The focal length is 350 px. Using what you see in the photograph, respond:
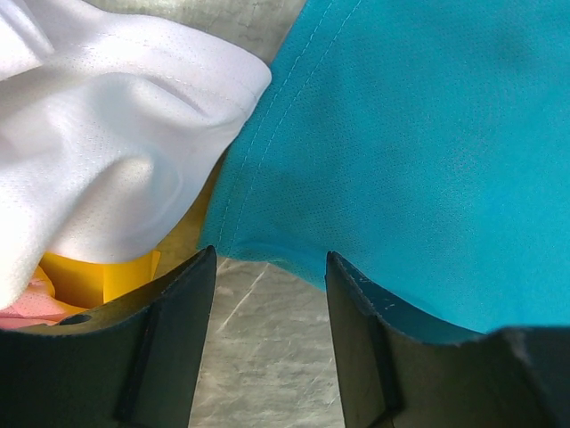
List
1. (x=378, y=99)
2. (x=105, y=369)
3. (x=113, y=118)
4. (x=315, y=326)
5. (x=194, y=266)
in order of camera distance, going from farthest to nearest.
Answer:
(x=315, y=326)
(x=378, y=99)
(x=194, y=266)
(x=113, y=118)
(x=105, y=369)

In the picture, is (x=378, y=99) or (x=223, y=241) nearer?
(x=378, y=99)

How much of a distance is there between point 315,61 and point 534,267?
17.4 cm

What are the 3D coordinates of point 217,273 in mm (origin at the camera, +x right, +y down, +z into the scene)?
(-34, 29, 179)

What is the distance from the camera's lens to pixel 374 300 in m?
0.091

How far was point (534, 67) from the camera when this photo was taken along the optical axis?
14.6 cm

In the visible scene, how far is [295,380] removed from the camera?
0.226m

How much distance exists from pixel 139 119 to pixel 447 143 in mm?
130

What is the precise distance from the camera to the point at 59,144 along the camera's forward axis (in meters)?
0.082

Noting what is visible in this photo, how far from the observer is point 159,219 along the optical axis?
98 mm

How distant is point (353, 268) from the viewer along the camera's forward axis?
12.1 centimetres

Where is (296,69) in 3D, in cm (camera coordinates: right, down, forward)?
(0.5, -5.7, 13.6)

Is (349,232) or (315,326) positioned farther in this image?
(315,326)

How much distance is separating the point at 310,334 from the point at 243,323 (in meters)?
0.041

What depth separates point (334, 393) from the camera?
0.238 meters

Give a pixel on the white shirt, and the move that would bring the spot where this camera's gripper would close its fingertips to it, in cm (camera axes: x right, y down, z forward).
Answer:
[107, 134], offset (-3.7, -3.8, -6.5)

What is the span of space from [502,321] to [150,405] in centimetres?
21.4

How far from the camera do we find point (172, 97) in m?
0.108
